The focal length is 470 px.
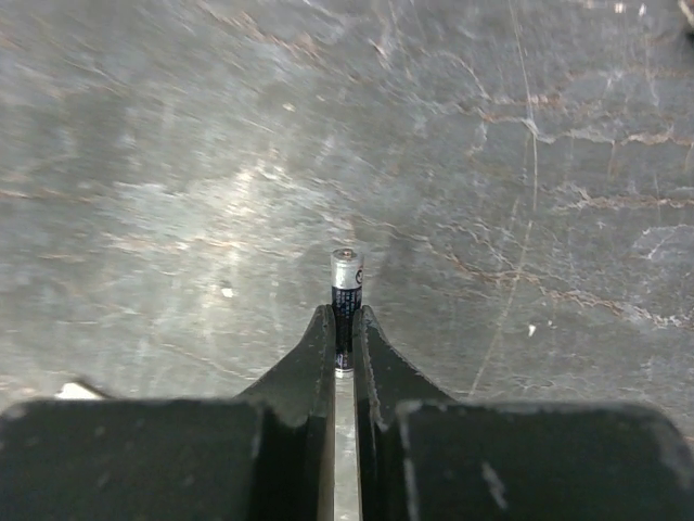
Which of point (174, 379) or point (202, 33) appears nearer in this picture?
point (202, 33)

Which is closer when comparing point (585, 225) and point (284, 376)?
point (284, 376)

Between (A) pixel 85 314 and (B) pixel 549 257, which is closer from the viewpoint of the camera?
(B) pixel 549 257

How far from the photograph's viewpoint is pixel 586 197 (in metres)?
0.162

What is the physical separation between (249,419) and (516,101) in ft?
0.515

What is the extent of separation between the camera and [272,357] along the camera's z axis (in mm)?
190

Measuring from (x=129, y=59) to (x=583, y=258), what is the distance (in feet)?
0.603

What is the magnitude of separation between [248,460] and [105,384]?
7.99 inches

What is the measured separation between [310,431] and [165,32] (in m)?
0.178

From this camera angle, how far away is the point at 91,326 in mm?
200

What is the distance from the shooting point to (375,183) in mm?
172

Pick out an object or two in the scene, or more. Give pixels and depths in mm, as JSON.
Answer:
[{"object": "grey table", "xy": [110, 163], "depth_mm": 186}, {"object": "slim dark battery", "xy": [345, 281], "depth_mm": 140}]

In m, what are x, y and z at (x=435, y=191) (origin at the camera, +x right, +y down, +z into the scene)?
(0.032, -0.025, 0.169)

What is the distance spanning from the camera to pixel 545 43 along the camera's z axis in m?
0.156

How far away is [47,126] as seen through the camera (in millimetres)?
188

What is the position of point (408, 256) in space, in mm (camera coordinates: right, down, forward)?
(23, -1, 175)

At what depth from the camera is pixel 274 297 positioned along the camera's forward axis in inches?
7.31

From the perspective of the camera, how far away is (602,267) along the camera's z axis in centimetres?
16.5
